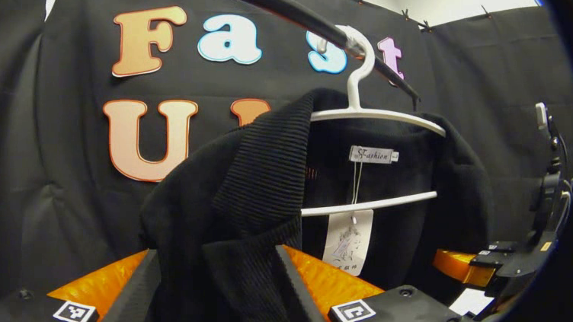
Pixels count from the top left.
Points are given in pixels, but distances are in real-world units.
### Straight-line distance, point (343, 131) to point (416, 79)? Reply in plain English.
Roughly 1.307 meters in a straight line.

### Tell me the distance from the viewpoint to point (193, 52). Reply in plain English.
Close to 0.740 meters.

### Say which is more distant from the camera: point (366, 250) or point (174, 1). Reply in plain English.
Point (174, 1) is further.

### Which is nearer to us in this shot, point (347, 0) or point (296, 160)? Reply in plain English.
Looks like point (296, 160).

